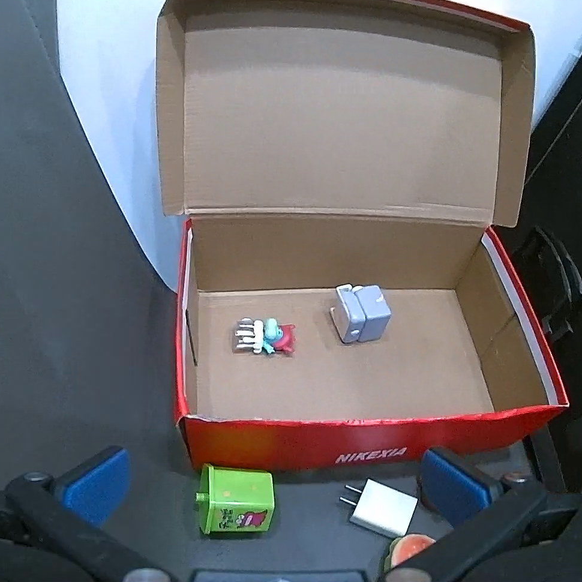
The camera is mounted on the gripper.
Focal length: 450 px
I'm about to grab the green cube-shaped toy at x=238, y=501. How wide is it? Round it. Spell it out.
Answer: six centimetres
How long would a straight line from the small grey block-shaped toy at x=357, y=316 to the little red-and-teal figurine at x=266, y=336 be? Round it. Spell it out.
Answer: nine centimetres
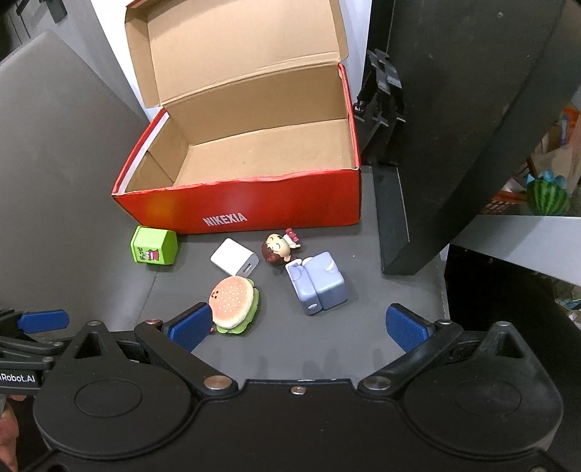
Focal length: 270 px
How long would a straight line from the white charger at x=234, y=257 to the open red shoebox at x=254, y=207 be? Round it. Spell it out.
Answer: seven centimetres
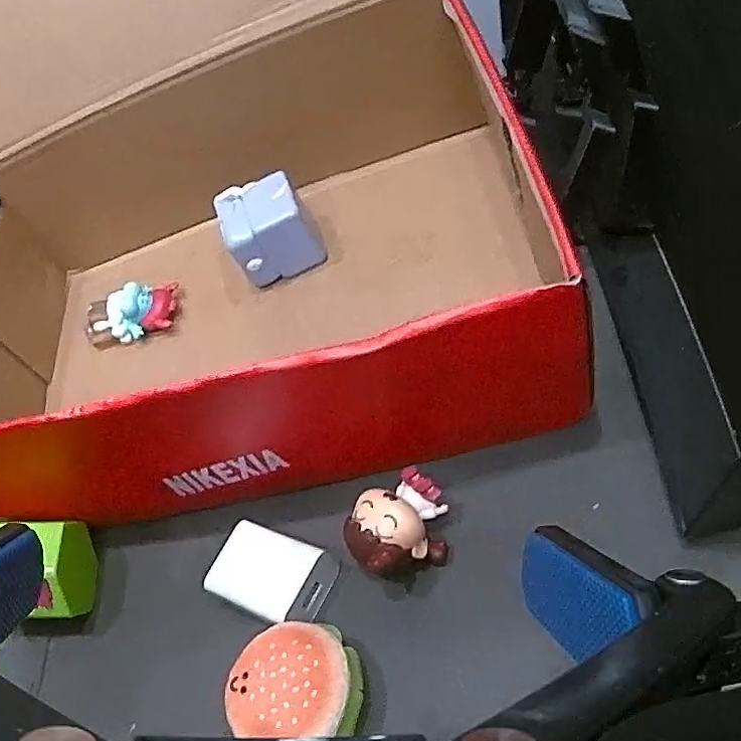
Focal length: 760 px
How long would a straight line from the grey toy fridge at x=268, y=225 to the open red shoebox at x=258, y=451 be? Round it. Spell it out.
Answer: fourteen centimetres
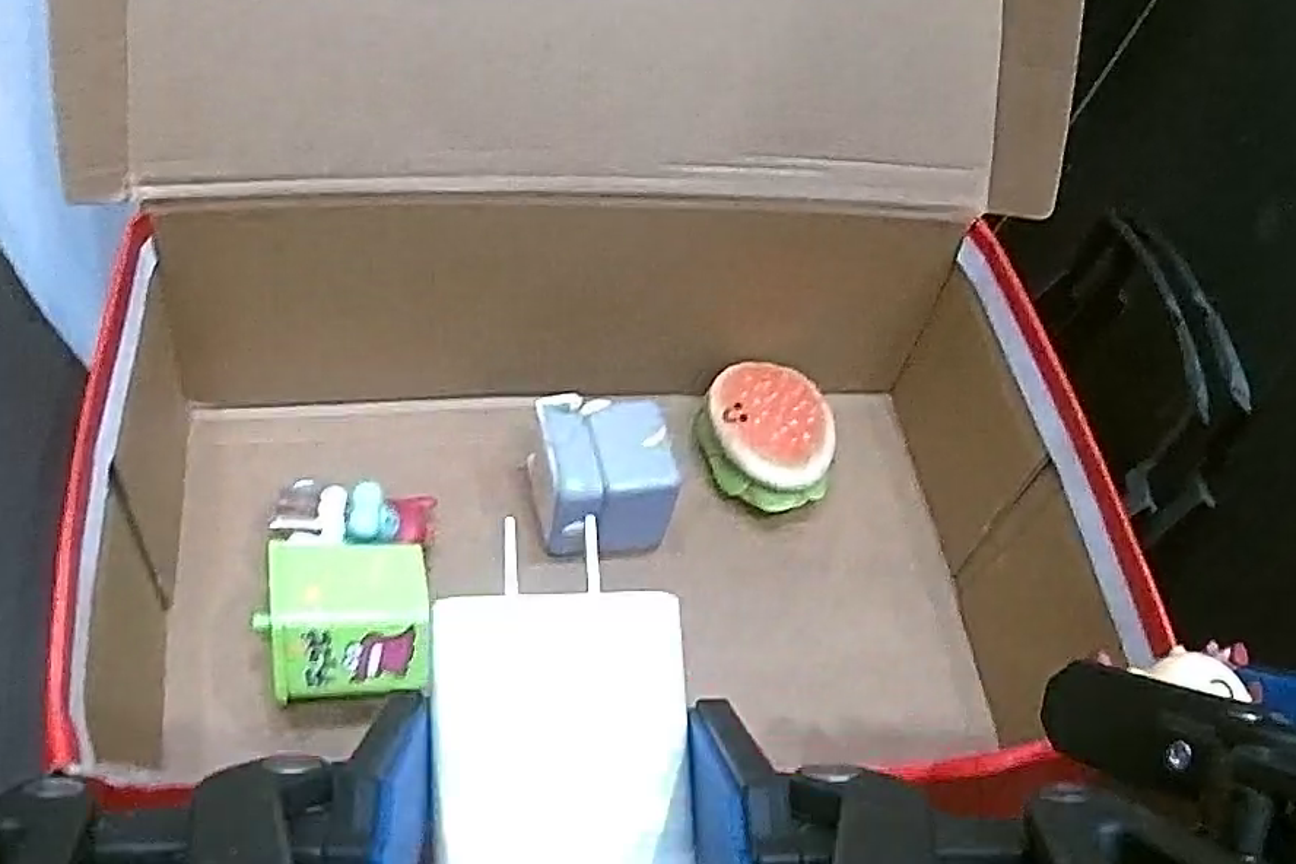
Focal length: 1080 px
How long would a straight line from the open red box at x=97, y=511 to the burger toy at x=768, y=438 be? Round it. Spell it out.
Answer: twenty-five centimetres
